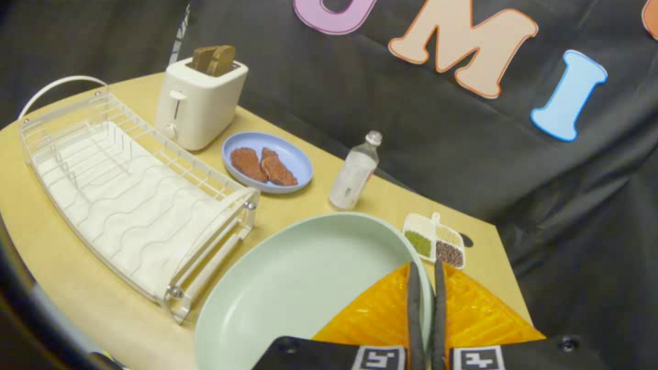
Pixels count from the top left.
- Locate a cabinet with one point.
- not in this picture
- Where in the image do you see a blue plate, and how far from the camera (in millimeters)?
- (295, 158), 719 mm
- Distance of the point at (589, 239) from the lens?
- about 745 mm
